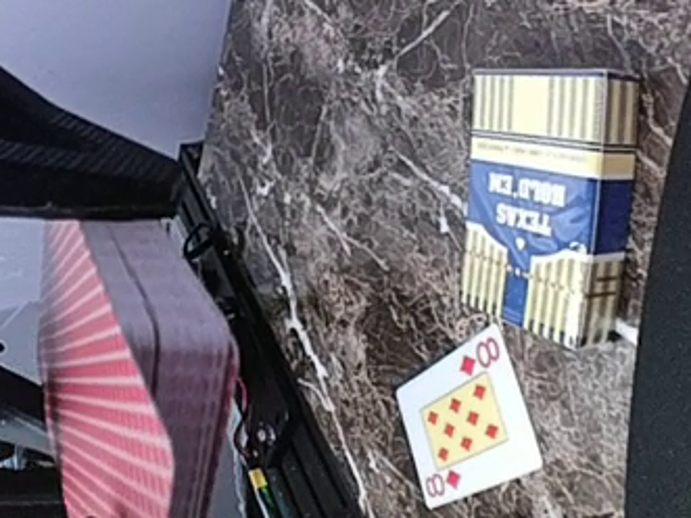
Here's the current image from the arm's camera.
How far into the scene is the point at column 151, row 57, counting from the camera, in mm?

~574mm

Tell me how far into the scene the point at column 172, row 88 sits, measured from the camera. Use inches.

~24in

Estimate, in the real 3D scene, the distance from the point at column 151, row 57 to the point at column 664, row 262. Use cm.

~48cm

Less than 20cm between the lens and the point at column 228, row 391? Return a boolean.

true

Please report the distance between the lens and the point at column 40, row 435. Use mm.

~153mm

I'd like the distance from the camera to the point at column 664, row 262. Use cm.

~22cm

